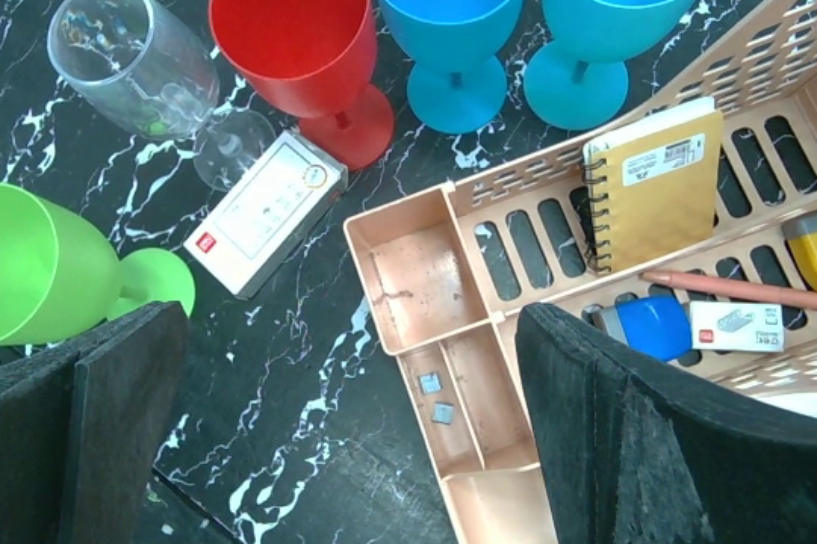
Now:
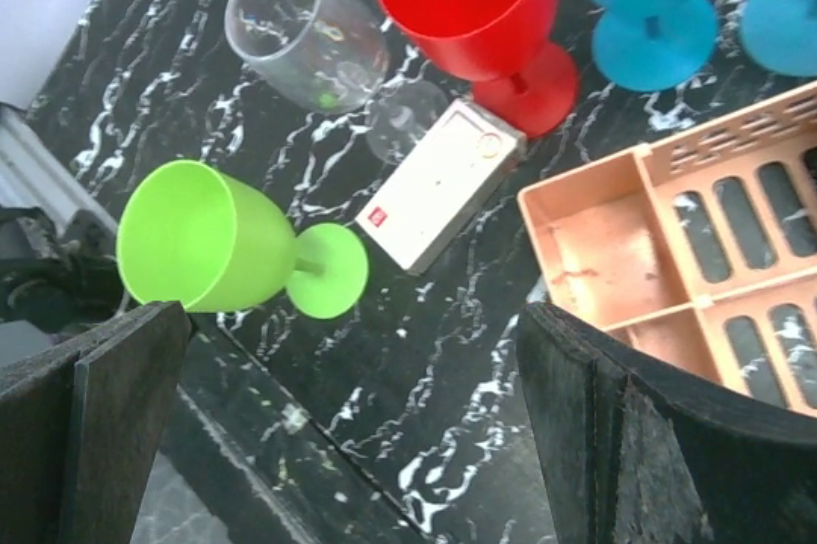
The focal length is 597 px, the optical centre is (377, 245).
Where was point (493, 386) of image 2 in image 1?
[321, 403]
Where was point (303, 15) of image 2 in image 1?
[135, 45]
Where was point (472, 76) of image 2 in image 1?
[301, 113]
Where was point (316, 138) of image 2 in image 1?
[140, 161]
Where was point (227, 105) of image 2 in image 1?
[37, 121]
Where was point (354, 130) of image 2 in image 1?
[180, 155]
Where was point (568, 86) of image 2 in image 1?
[385, 125]
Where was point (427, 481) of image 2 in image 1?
[257, 501]
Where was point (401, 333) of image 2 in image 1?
[230, 357]
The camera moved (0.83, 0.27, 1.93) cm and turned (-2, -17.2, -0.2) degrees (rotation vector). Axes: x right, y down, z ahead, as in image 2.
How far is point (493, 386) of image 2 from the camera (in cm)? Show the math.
Same point in image 1: (321, 403)
Lens distortion: small
Without the rotation = (321, 403) rotated by (2, 17.2, 0.2) degrees = (501, 383)
Shift in x = 501 - 493 = 8 px, too small to triangulate
Depth by eye ≈ 40.0 cm
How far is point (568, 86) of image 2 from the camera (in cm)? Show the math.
Same point in image 1: (385, 125)
Lens distortion: small
Without the rotation = (385, 125) rotated by (2, 17.2, 0.2) degrees = (572, 97)
Shift in y = 97 - 86 = 11 px
Pixels from centre = 97 - 245 = -148 px
Depth = (focal length · move down - pixels from centre · move ahead) / shift = (597 · 0.27 - (-148) · 1.93) / 11 = (161.19 - (-285.64)) / 11 = 446.83 / 11 = 40.6 cm
